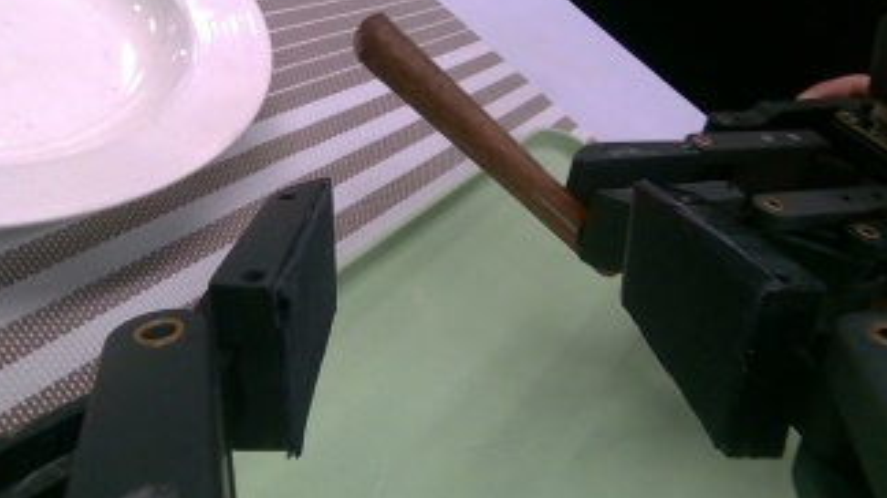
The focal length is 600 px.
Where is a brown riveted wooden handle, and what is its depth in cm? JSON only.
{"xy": [390, 56], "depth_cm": 13.2}
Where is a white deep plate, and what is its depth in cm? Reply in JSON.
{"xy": [56, 47], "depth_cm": 23.3}
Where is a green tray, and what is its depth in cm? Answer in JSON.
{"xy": [507, 433], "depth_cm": 22.3}
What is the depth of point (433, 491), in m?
0.196
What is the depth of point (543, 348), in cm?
25.8
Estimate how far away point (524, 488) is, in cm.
21.2
